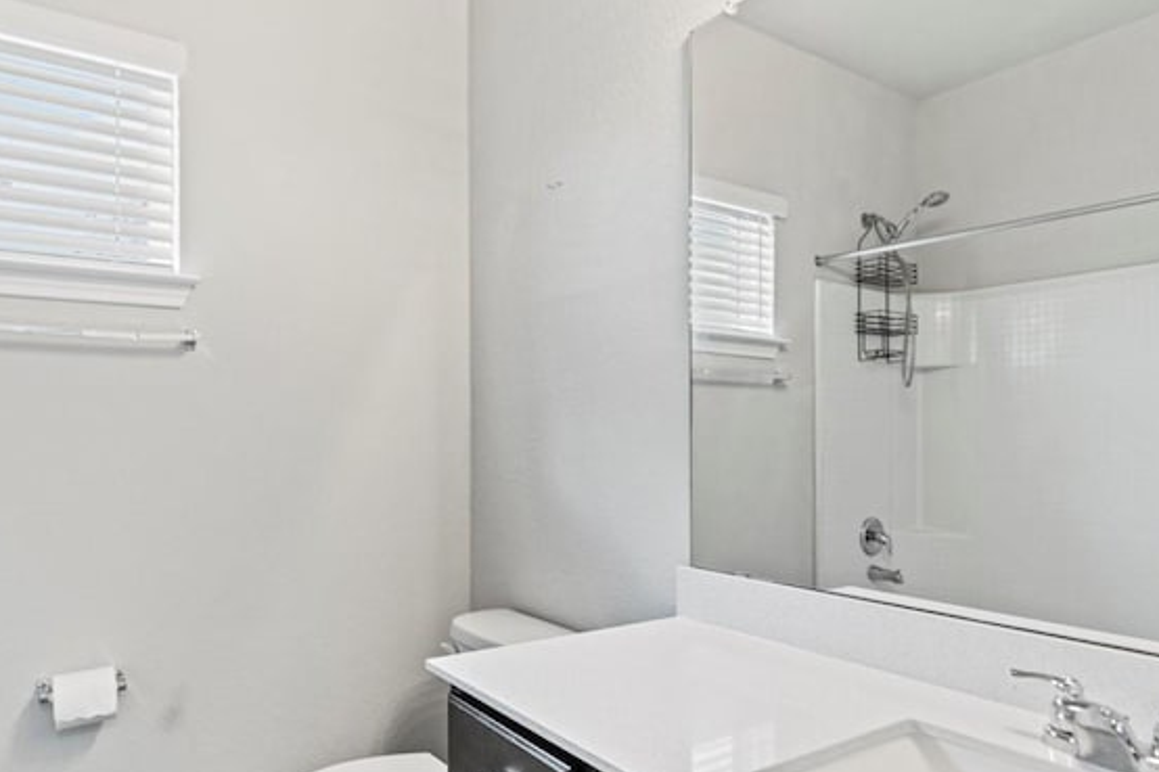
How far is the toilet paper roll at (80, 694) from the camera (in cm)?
170.9
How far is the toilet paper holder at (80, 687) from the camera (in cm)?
172.1
